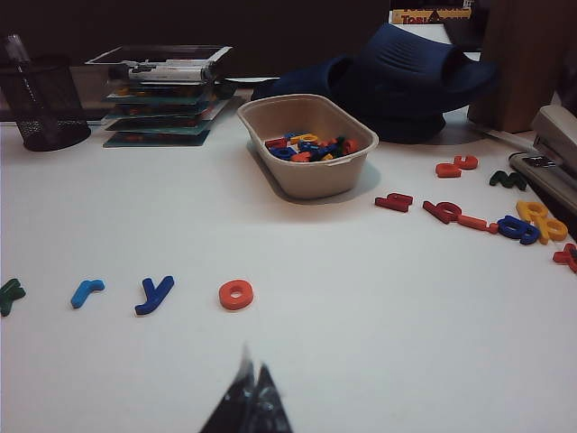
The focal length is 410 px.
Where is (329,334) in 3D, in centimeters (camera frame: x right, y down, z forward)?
(2.3, 7.8, 26.8)

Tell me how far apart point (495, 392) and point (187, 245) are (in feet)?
0.812

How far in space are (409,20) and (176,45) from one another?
71.8cm

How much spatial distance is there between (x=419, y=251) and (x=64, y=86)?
0.471 meters

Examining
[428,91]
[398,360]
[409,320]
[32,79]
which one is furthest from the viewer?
[32,79]

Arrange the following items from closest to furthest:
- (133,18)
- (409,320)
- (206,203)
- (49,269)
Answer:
(409,320)
(49,269)
(206,203)
(133,18)

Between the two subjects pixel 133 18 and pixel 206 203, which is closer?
pixel 206 203

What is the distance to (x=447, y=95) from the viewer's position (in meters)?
0.448

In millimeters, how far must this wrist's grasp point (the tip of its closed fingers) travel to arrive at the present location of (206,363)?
172

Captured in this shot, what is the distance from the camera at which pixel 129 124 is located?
1.783 ft

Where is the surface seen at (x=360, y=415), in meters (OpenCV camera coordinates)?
(0.036, 0.108, 0.222)

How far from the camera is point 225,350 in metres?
0.260

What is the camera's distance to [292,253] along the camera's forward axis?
33.7 centimetres

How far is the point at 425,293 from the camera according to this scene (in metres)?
0.294

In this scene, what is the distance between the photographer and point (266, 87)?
598 millimetres

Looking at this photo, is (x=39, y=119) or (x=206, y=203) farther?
(x=39, y=119)

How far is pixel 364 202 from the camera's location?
1.301ft

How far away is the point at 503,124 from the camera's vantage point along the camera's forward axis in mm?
500

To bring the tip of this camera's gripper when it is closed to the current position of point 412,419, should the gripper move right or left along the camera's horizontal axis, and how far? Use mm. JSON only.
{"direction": "right", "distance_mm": 72}

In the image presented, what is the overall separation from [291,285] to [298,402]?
93 millimetres

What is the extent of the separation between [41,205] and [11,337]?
0.181 meters

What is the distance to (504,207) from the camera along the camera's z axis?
379mm

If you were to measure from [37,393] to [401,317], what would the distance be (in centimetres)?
22.9

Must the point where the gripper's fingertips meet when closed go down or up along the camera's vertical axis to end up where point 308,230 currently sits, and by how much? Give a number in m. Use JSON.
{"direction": "up", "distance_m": 0.024}

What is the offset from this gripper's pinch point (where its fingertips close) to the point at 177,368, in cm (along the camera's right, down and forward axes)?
(-6.2, 5.6, 15.5)

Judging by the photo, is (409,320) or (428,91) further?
(428,91)

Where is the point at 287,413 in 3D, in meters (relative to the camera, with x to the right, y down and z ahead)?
(-0.004, 0.108, 0.225)
